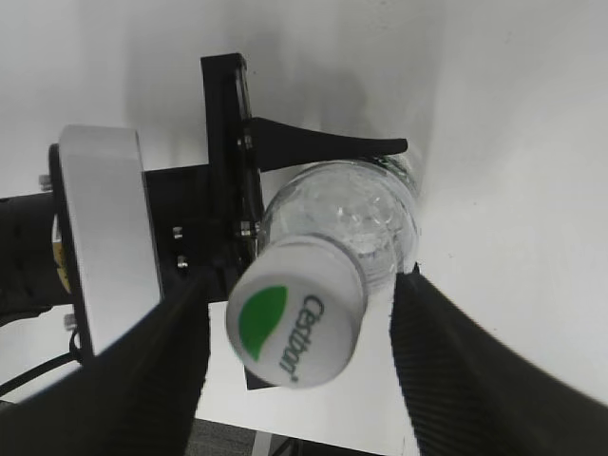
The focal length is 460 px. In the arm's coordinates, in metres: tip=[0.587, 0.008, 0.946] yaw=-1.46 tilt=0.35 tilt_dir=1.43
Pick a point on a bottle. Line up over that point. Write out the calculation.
Bottle: at (347, 227)
Where the gripper would land: (302, 308)
Error right in the picture: about 0.002 m
Error up in the picture: about 0.006 m
Picture right, in the arm's axes = (cos(yaw), sin(yaw)) = (cos(-1.46), sin(-1.46)) = (0.111, -0.994)
Picture up, in the arm's axes = (-sin(yaw), cos(yaw)) = (0.994, 0.111)
Move = error right * picture right + error up * picture up = 0.002 * (0.111, -0.994) + 0.006 * (0.994, 0.111) = (0.006, -0.001) m
New position = tip + move = (0.587, 0.008) + (0.006, -0.001) = (0.593, 0.007) m
Distance to move = sqrt(0.006^2 + (-0.001)^2) = 0.006 m
Already lined up (within 0.02 m)? 0.006 < 0.02, so yes
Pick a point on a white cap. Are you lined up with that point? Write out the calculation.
White cap: at (296, 306)
Where the gripper would land: (302, 308)
Error right in the picture: about 0.003 m
Error up in the picture: about 0.008 m
Picture right, in the arm's axes = (cos(yaw), sin(yaw)) = (cos(-1.46), sin(-1.46)) = (0.111, -0.994)
Picture up, in the arm's axes = (-sin(yaw), cos(yaw)) = (0.994, 0.111)
Move = error right * picture right + error up * picture up = 0.003 * (0.111, -0.994) + 0.008 * (0.994, 0.111) = (0.008, -0.002) m
New position = tip + move = (0.587, 0.008) + (0.008, -0.002) = (0.595, 0.006) m
Distance to move = sqrt(0.008^2 + (-0.002)^2) = 0.008 m
Lined up (within 0.02 m)? 0.008 < 0.02, so yes
